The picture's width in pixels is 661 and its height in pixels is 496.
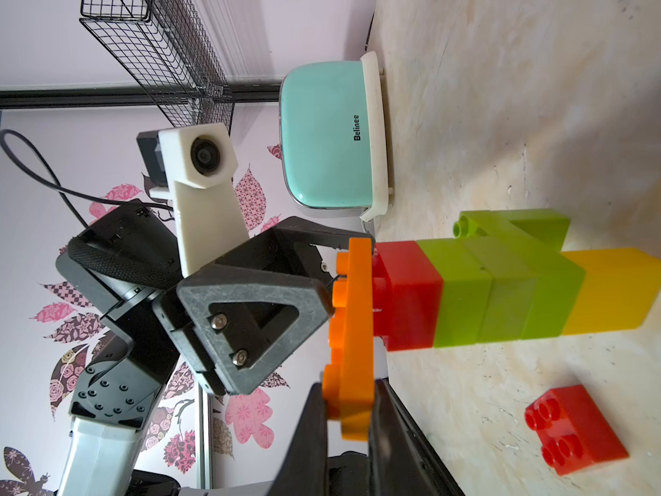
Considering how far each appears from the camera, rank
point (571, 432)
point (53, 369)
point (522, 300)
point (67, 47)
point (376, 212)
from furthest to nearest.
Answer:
point (53, 369)
point (67, 47)
point (376, 212)
point (571, 432)
point (522, 300)

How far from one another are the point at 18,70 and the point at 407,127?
0.88 meters

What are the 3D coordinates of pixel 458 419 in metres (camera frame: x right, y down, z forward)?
(0.142, 0.176, 0.305)

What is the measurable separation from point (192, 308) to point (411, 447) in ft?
0.38

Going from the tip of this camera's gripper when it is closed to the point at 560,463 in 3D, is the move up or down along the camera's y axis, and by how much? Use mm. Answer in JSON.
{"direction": "down", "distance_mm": 57}

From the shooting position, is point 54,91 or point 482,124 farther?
point 54,91

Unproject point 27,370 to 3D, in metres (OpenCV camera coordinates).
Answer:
(-0.683, 0.258, 0.674)

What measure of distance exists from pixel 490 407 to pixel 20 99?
1109 mm

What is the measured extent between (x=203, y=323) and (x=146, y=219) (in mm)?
124

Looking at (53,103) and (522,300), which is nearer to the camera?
(522,300)

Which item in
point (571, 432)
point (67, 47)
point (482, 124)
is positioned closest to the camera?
point (571, 432)

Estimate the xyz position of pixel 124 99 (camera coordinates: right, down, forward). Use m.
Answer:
(-0.514, -0.348, 0.713)

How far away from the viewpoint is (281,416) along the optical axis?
0.69 metres

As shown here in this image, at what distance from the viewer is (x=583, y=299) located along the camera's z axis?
0.358ft

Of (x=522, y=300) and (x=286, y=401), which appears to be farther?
(x=286, y=401)

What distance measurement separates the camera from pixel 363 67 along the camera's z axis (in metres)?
0.48

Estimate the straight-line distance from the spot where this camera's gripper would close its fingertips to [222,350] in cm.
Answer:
8.0

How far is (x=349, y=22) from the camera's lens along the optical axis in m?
0.60

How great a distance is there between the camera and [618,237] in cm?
12.3

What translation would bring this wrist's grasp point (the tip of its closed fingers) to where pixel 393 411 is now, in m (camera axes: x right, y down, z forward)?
(0.012, -0.005, -0.019)

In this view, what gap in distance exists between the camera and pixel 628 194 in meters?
0.12

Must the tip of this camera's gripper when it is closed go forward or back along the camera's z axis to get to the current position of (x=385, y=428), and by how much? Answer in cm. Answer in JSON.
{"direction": "back", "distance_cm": 2.3}

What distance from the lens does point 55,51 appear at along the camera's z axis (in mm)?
610

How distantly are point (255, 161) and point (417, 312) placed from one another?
728mm

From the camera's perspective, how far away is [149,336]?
0.24m

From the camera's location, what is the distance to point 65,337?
683mm

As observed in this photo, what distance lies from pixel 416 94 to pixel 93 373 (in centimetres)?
42.9
